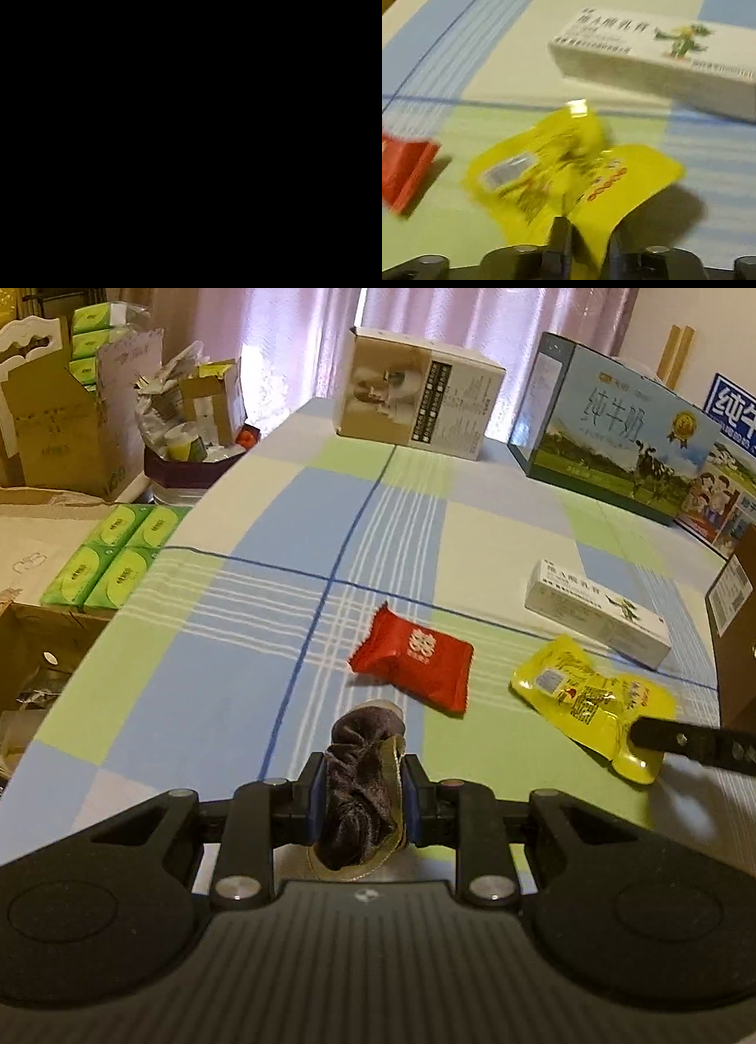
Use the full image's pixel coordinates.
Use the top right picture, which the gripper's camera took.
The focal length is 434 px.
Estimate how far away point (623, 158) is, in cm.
15.7
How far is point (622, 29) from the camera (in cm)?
24.0
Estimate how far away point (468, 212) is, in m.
0.217
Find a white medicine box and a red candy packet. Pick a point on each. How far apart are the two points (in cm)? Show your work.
White medicine box: at (665, 62), depth ≈ 21.1 cm
Red candy packet: at (385, 158), depth ≈ 23.4 cm
Offset in the image plane ≈ 16.5 cm
Depth offset = 23.4 − 21.1 = 2.3 cm
Straight-line distance = √(offset in the image plane² + depth offset²) = √(16.5² + 2.3²) = 16.7 cm
